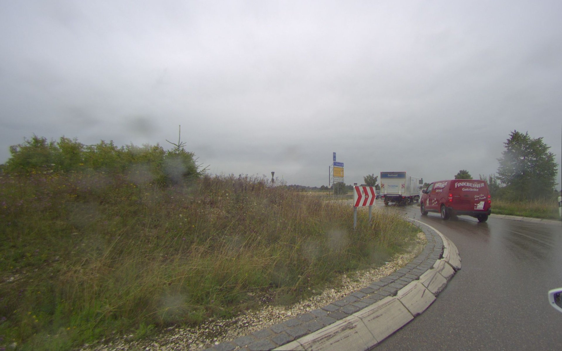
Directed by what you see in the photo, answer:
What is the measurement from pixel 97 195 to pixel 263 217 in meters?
3.54

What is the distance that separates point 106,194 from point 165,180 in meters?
1.62

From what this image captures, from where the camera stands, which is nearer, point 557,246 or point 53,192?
point 53,192

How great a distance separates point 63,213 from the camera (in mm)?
5217

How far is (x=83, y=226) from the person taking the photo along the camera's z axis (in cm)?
509

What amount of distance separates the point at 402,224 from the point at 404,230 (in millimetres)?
648

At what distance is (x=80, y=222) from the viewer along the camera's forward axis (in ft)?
16.9

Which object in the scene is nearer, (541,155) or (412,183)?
(541,155)

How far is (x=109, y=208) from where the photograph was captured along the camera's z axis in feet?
19.3

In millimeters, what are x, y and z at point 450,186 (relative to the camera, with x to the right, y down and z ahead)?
(7661, 383, 13200)

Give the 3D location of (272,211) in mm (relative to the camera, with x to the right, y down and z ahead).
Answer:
(-242, 763, 6816)

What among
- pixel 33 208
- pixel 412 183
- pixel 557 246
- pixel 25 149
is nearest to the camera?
pixel 33 208

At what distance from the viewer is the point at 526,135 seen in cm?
2385

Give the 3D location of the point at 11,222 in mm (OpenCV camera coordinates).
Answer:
(-4598, 726, 4871)

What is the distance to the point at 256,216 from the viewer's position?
5.99 m

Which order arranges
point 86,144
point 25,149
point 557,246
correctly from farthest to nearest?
point 557,246, point 86,144, point 25,149

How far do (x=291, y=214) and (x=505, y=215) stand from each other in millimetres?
14453

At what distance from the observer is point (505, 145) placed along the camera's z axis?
25.6 metres

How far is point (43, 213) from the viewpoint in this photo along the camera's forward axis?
16.4 feet

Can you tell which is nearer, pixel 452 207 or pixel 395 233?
pixel 395 233

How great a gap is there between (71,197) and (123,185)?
4.07ft

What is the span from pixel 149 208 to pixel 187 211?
0.89 meters

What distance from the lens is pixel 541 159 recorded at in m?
22.3
